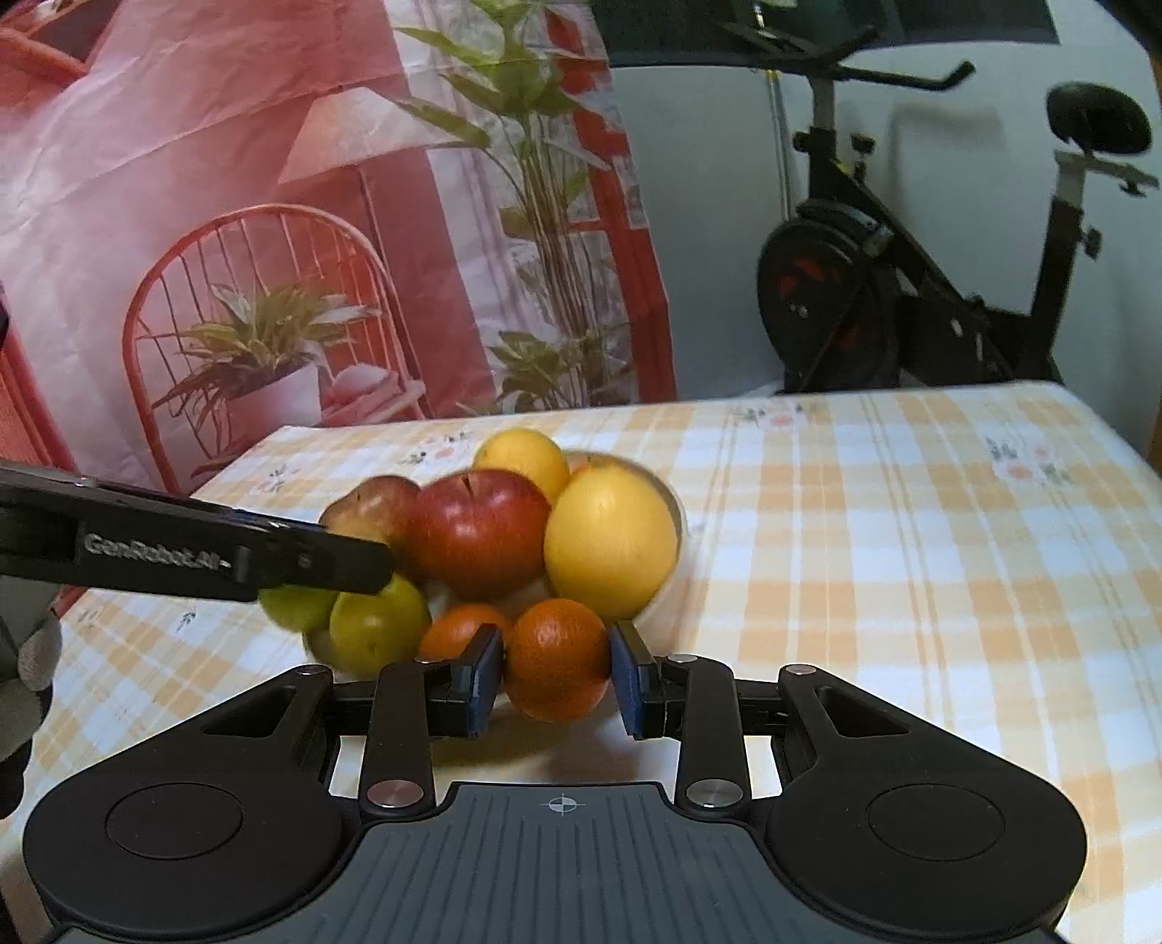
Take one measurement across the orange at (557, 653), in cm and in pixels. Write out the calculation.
Real size ≈ 3.4 cm
Edge pixels: (557, 598), (557, 722)
Size in the image = 722 - 598 = 124 px
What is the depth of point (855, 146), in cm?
80.4
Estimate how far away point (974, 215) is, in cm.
82.0
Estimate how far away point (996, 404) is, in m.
0.301
